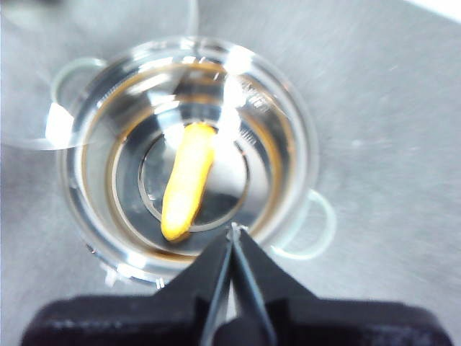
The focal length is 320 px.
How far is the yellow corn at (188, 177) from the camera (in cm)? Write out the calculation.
Real size ≈ 13.3 cm
Endpoints: (169, 240), (205, 123)
Size in the image = √((205 - 169)² + (240 - 123)²) = 122 px
Depth = focal length × real size / size in the image = 320 × 13.3 / 122 = 34.9 cm
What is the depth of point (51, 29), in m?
0.49
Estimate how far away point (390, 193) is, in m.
0.46
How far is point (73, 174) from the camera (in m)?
0.31
